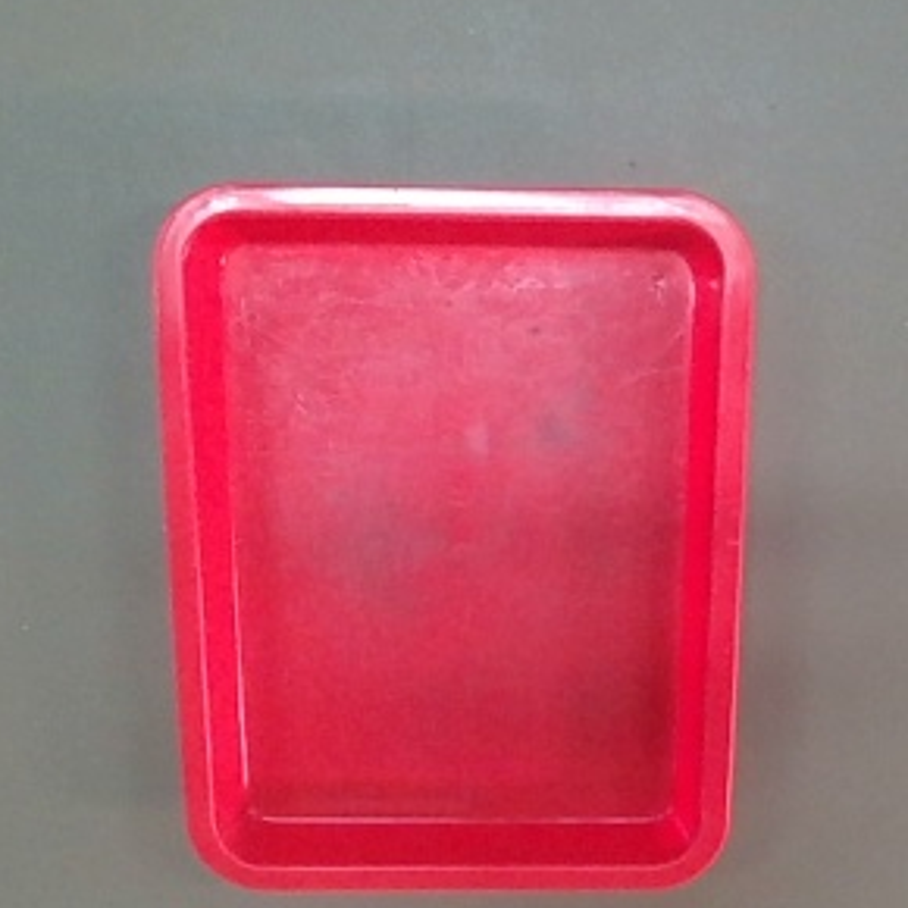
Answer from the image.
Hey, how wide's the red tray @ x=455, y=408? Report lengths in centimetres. 26.4 centimetres
